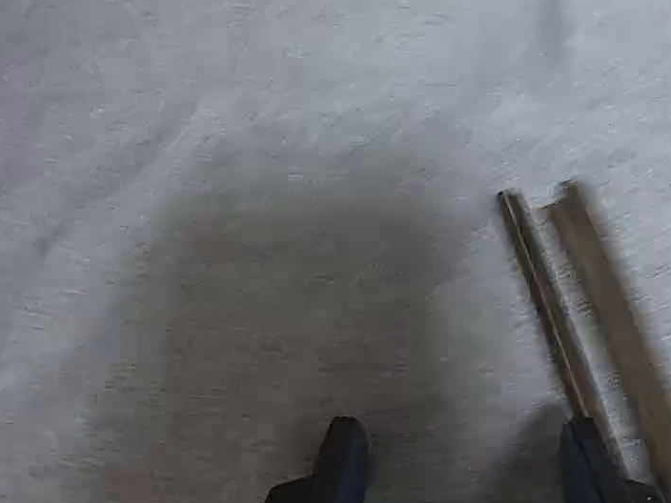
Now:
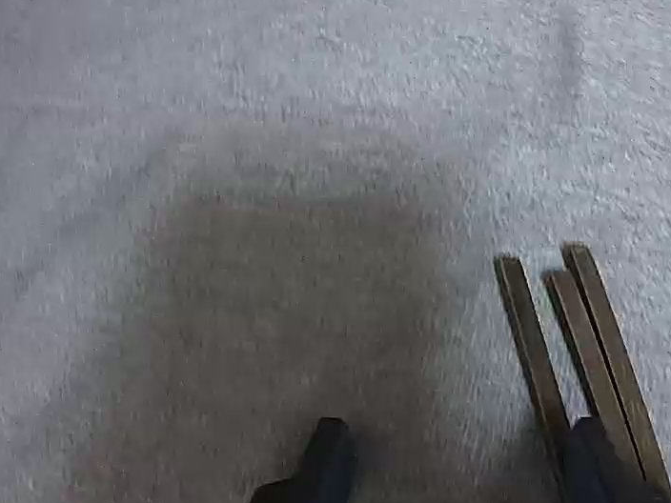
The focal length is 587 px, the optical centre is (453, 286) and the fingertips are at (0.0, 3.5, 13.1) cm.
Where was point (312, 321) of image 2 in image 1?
[323, 298]
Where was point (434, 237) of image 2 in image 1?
[435, 181]
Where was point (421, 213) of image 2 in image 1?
[423, 163]
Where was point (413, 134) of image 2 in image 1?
[410, 93]
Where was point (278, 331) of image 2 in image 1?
[291, 307]
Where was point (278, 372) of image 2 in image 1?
[292, 352]
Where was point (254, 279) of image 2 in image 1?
[266, 244]
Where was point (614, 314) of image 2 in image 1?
[614, 243]
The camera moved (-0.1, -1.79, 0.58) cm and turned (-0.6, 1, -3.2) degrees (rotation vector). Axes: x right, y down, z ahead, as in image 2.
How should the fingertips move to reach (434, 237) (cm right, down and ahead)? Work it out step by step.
Same point in image 1: (435, 181)
Lens distortion: small
With the camera's turn undone = (435, 181) rotated by (0.6, -1, 3.2) degrees = (431, 173)
Disparity in y = 173 − 237 = -64 px
Pixels from centre = 173 − 286 = -113 px
Depth = (focal length × move down − pixels from centre × move ahead) / disparity = (587 × (-1.79) − (-113) × 0.58) / (-64) = (-1050.73 − (-65.54)) / (-64) = -985.19 / (-64) = 15.4 cm
Right of the camera = (x − centre x) × depth / focal length = (434 − 453) × 15.4 / 587 = -0.5 cm
Down from the camera = (y − centre y) × depth / focal length = (237 − 286) × 15.4 / 587 = -1.3 cm
From the fingertips = (right, down, depth) − fingertips = (-0.5, -1.3, 15.4) − (0.0, 3.5, 13.1) = (-0.5, -4.8, 2.3) cm
If I closed now, would that point be between the fingertips? no
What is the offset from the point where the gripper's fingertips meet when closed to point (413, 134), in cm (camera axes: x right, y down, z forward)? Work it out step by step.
Same point in image 1: (410, 93)
Lens distortion: too large to triangulate
Estimated depth ≈ 16.9 cm
Right of the camera = (x − centre x) × depth / focal length = (413 − 453) × 16.9 / 587 = -1.2 cm
Down from the camera = (y − centre y) × depth / focal length = (134 − 286) × 16.9 / 587 = -4.4 cm
From the fingertips = (right, down, depth) − fingertips = (-1.2, -4.4, 16.9) − (0.0, 3.5, 13.1) = (-1.2, -7.9, 3.8) cm
If I closed now, would that point be between the fingertips? no
